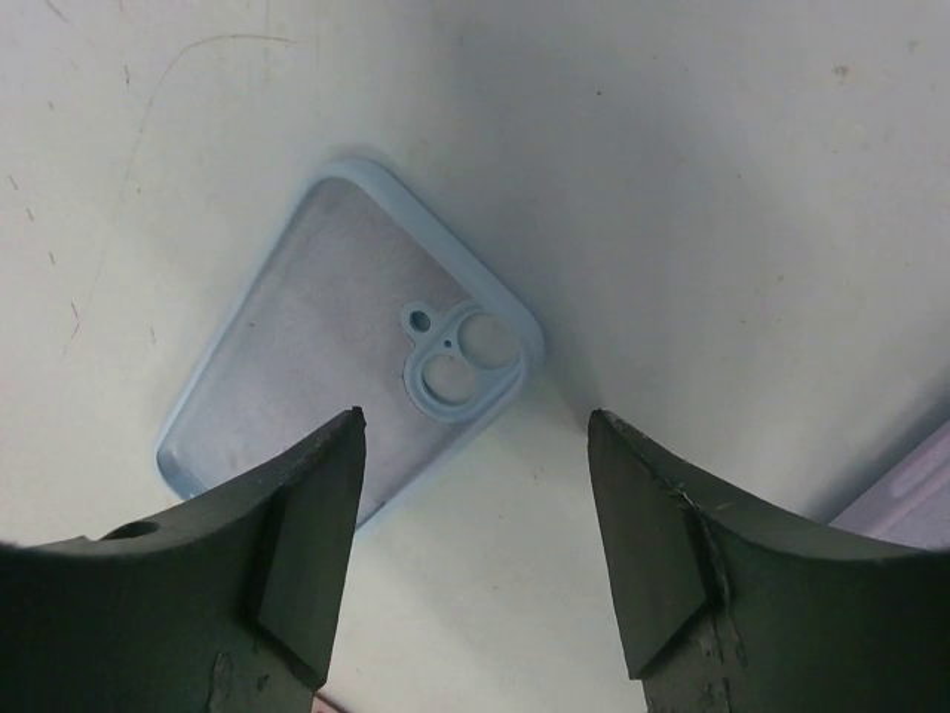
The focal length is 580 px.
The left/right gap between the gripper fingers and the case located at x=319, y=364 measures 2in to the left.
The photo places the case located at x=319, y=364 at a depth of 7in.
